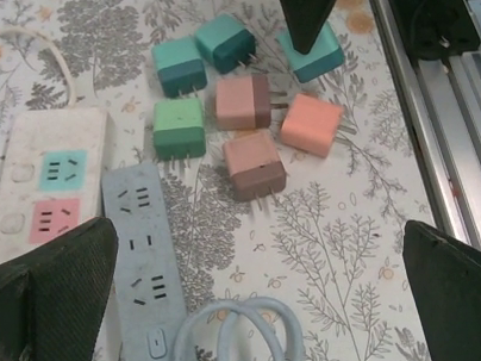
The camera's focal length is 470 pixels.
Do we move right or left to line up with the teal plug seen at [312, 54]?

Right

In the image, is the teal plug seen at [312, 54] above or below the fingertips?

Above

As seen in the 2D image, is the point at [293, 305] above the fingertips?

No

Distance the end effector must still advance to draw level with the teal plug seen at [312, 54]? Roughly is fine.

10 in

